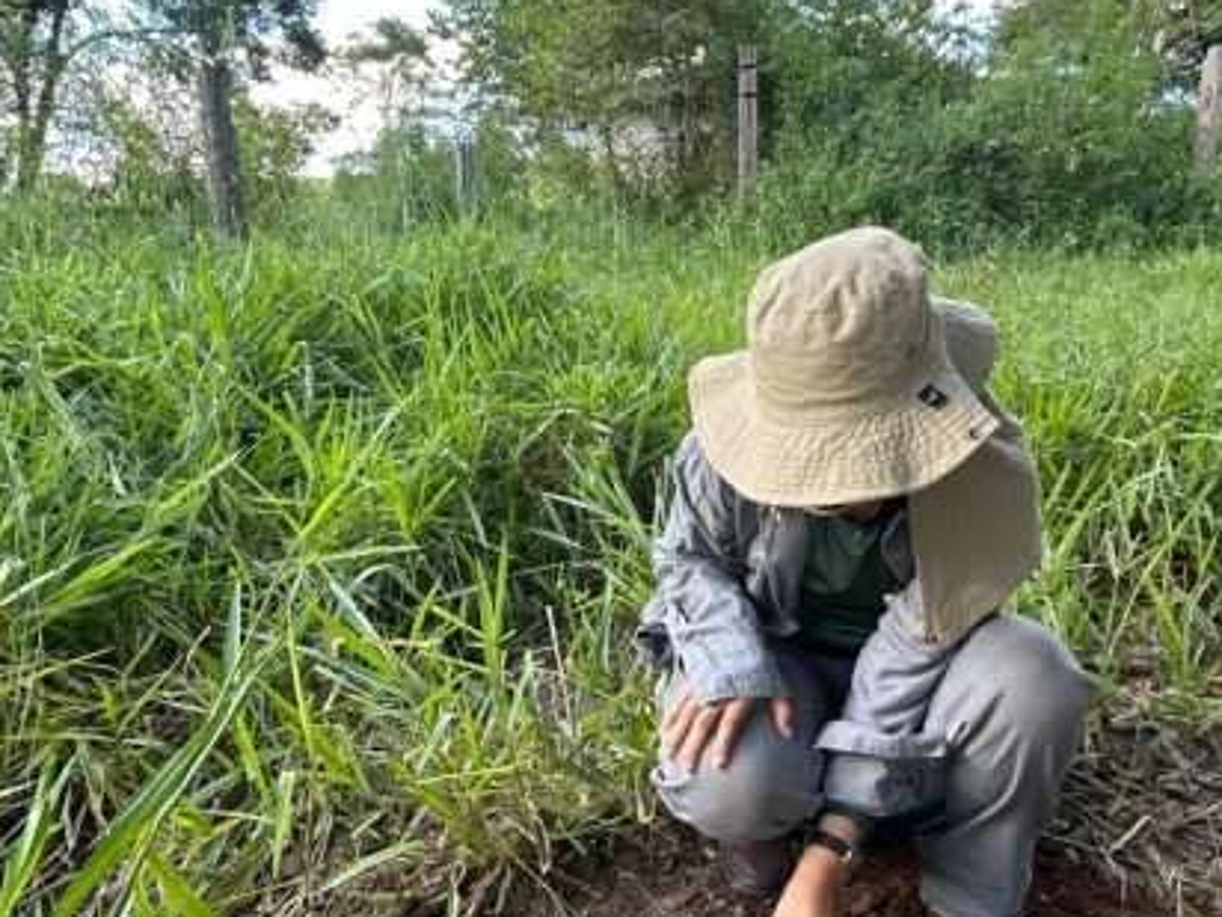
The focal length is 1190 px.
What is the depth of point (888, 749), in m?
1.398
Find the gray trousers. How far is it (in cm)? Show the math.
Location: (974, 781)
Endpoints: (654, 781), (1072, 755)
Size in the image = sqrt((1072 - 654)**2 + (781 - 755)**2) = 419 px
Real size ~ 49.9 cm
Distance = focal length * real size / size in the image = 1190 * 49.9 / 419 = 141.7 cm
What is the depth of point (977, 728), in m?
1.404
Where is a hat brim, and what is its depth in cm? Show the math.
Location: (840, 443)
Endpoints: (698, 440), (995, 428)
Size in the image = sqrt((995 - 698)**2 + (440 - 428)**2) = 297 px
Real size ~ 32.3 cm
Distance = focal length * real size / size in the image = 1190 * 32.3 / 297 = 129.4 cm
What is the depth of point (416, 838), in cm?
164.4
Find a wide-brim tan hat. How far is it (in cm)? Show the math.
Location: (840, 381)
Endpoints: (722, 476), (944, 304)
Size in the image = sqrt((944 - 722)**2 + (476 - 304)**2) = 281 px
Real size ~ 30.4 cm
Distance = focal length * real size / size in the image = 1190 * 30.4 / 281 = 128.7 cm
